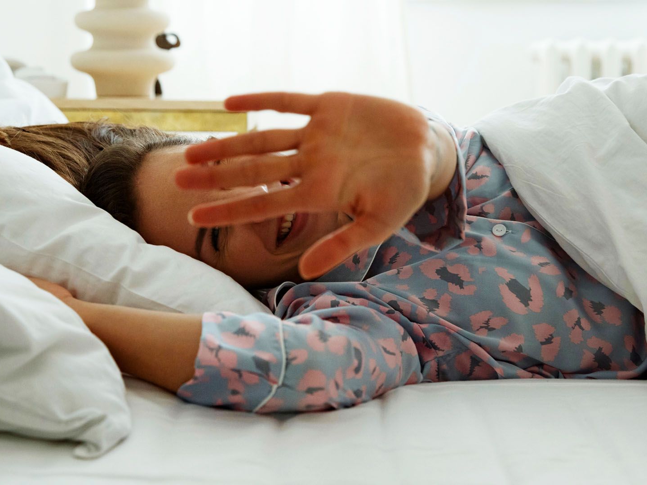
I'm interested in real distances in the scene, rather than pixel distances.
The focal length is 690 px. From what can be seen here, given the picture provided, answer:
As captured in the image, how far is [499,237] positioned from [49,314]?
1.72 feet

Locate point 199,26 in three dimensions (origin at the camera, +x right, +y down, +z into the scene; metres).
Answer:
(-0.50, -0.87, 2.78)

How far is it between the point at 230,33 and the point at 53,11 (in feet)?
2.16

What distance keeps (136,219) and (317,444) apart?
1.54 feet

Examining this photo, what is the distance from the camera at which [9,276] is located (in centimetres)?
61

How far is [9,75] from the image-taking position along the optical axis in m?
1.49

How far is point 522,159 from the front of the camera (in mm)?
885

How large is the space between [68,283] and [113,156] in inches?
11.0

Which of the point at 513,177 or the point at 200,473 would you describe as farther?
the point at 513,177

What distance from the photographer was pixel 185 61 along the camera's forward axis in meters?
2.79

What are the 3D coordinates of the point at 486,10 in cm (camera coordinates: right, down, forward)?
(65, -93, 275)

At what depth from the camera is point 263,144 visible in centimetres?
61

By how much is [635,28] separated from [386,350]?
2.53 metres

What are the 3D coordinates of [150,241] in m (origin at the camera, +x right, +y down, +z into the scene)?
(-0.23, 0.00, 0.93)

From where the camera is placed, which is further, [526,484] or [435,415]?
[435,415]

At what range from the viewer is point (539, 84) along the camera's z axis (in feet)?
8.89

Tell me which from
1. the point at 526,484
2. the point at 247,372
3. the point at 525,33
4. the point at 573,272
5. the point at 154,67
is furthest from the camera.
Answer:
the point at 525,33

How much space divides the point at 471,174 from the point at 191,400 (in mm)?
476

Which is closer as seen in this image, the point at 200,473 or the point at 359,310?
the point at 200,473

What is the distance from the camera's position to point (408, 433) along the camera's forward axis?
2.02ft

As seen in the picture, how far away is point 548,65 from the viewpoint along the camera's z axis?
8.65 feet

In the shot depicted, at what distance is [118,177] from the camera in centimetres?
96

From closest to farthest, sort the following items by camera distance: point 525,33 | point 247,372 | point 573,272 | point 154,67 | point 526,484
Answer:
point 526,484
point 247,372
point 573,272
point 154,67
point 525,33
